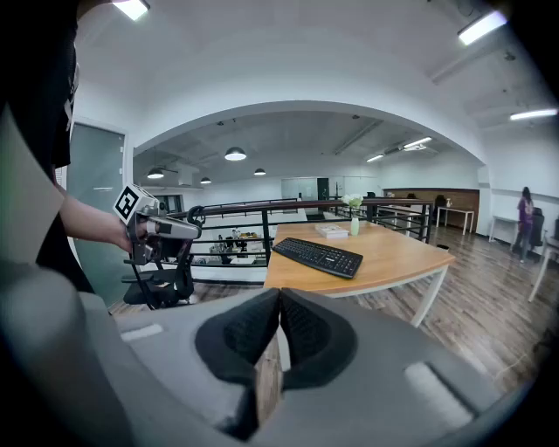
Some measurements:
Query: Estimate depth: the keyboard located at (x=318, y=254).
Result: The depth is 0.585 m.
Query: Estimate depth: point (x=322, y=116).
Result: The depth is 3.196 m.
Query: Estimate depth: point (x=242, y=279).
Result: The depth is 1.581 m.
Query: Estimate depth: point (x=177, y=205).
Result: The depth is 6.109 m.
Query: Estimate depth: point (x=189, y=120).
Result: The depth is 1.262 m.
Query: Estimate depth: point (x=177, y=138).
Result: The depth is 3.263 m.
